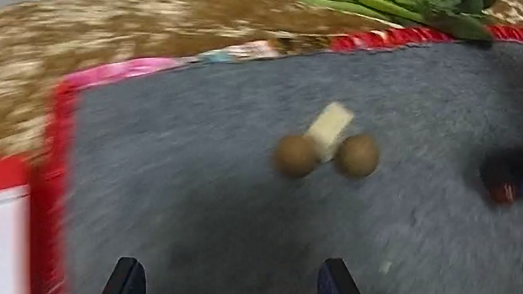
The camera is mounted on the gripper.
(1) the depth at the round brown fruit at 356,156, in cm? Leave out the unit.
Solution: 20.3
(2) Teleop here, how wide is the round brown fruit at 356,156 so I can set the jaws, in cm? Leave out the unit.
Solution: 2.3
